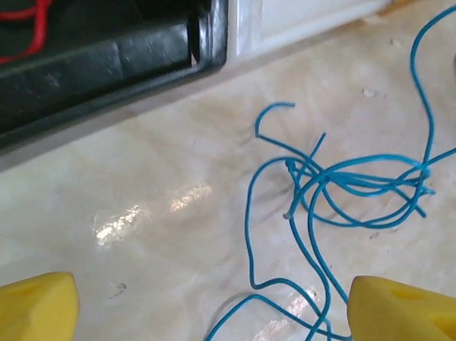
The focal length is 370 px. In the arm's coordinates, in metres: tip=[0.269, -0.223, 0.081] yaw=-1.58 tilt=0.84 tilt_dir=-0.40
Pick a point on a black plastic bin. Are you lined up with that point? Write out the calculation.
Black plastic bin: pixel (138, 28)
Spot straight below the gripper: (150, 285)
Offset right in the picture ~ -0.021 m
Offset up in the picture ~ 0.086 m
Picture right, in the arm's axes = (cos(yaw), sin(yaw)) = (cos(-1.58), sin(-1.58)) = (-0.009, -1.000)
Picture up, in the arm's axes = (-sin(yaw), cos(yaw)) = (1.000, -0.009)
Move = offset right * picture right + offset up * picture up = -0.021 * (-0.009, -1.000) + 0.086 * (1.000, -0.009) = (0.086, 0.020) m
Target = tip + move = (0.269, -0.223) + (0.086, 0.020) = (0.355, -0.203) m
Length of the move = sqrt(0.086**2 + 0.020**2) = 0.088 m
Lined up (within 0.02 m)? 0.088 >= 0.02, so no
